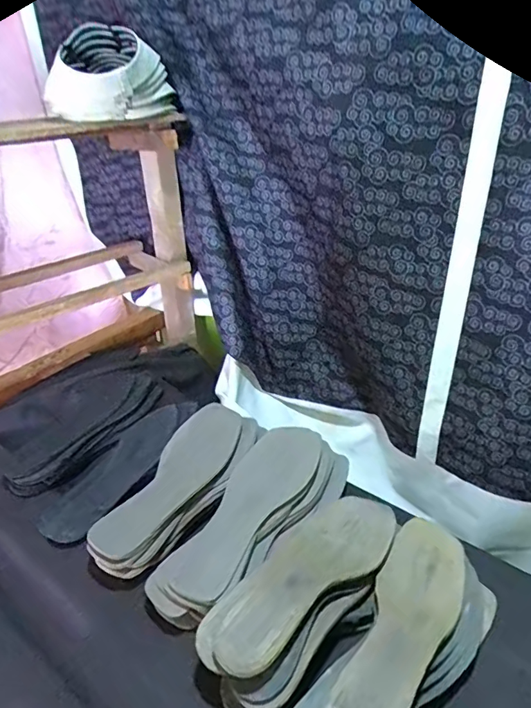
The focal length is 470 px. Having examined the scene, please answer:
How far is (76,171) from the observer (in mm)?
1203

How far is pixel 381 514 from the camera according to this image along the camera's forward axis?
0.531 metres

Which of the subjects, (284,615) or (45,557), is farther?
(45,557)

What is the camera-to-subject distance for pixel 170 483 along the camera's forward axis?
1.895 feet

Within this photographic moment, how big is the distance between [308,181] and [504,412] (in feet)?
1.396

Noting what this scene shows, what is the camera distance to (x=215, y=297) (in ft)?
2.688

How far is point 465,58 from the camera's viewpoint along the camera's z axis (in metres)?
0.519

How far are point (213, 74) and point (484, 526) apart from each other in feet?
2.715

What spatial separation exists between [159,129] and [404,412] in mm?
625

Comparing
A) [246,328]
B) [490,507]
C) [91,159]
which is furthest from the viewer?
[91,159]

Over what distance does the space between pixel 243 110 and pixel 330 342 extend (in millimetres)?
410

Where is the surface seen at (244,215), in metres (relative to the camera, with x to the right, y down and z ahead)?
(-0.035, -0.232, 0.787)

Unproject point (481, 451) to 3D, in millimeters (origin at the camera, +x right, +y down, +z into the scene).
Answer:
(299, 136, 651)

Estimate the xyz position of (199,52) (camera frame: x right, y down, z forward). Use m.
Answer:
(-0.107, -0.492, 0.766)

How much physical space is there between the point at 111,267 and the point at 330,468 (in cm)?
68.6

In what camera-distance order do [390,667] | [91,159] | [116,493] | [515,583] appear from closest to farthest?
[390,667] < [515,583] < [116,493] < [91,159]

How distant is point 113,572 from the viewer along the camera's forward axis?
1.616 ft

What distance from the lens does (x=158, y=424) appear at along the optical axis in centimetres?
74.3

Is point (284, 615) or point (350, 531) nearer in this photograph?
point (284, 615)

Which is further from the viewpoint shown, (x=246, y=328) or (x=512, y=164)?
(x=246, y=328)

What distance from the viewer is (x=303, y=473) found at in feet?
1.821

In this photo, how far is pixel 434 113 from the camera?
0.550m

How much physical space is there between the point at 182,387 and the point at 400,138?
55.7cm
